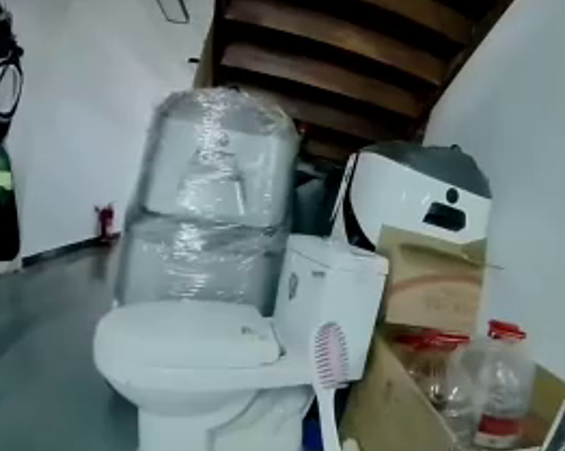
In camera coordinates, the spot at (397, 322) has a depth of 798 mm.
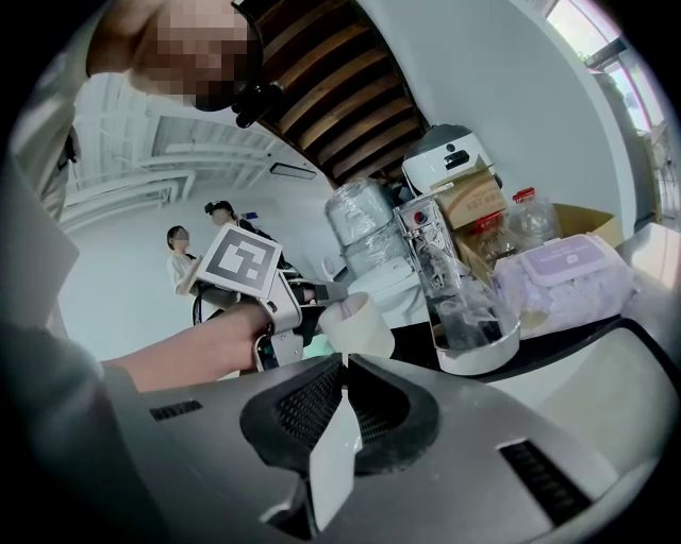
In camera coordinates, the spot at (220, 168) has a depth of 1679 mm.
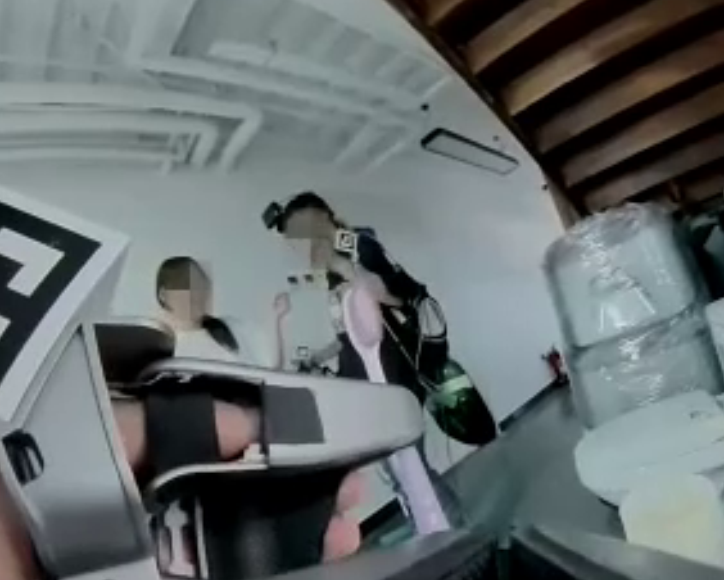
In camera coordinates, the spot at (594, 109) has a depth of 1621 mm.
